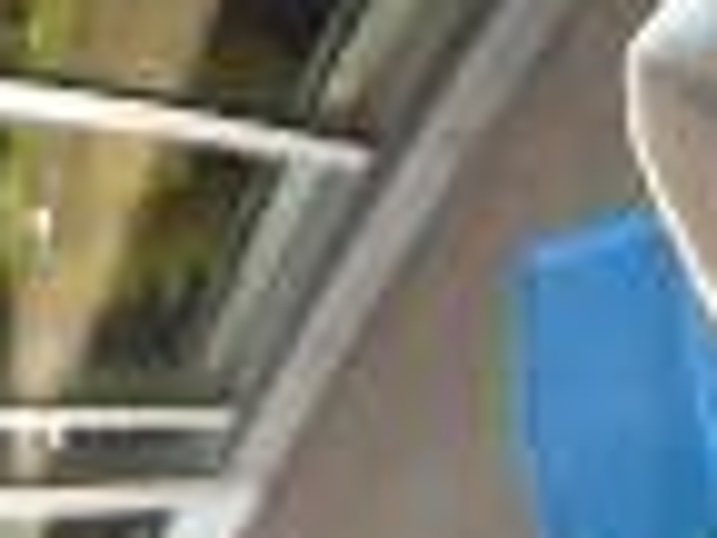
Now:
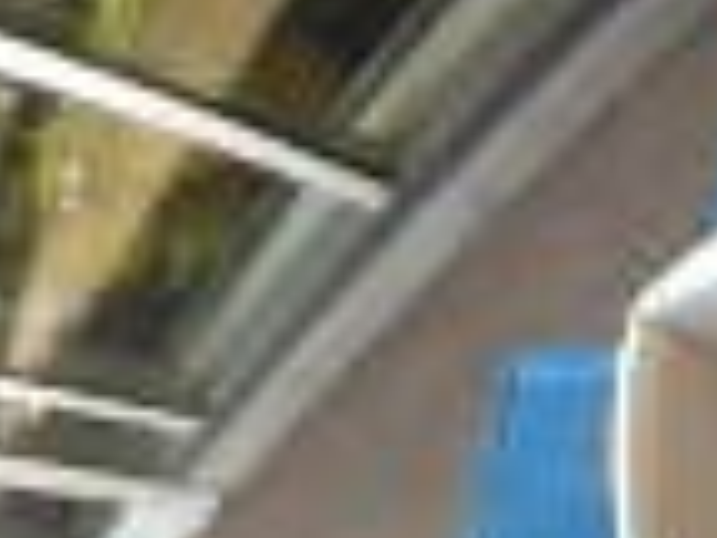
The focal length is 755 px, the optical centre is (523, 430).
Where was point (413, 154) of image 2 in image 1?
[384, 111]
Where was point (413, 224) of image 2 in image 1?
[397, 179]
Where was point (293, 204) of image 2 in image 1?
[279, 184]
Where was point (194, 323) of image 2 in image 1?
[204, 320]
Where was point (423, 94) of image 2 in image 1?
[381, 53]
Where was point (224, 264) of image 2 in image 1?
[220, 262]
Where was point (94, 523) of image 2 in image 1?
[144, 537]
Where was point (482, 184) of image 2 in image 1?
[455, 127]
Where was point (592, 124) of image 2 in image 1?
[541, 48]
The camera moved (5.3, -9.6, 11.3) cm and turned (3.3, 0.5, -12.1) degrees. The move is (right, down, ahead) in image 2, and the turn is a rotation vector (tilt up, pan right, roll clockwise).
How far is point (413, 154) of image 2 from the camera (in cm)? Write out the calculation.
Same point in image 1: (384, 111)
Lens distortion: too large to triangulate
Estimated depth ≈ 160.9 cm
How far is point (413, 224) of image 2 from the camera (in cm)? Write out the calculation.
Same point in image 1: (397, 179)
Lens distortion: too large to triangulate
Estimated depth ≈ 170.4 cm
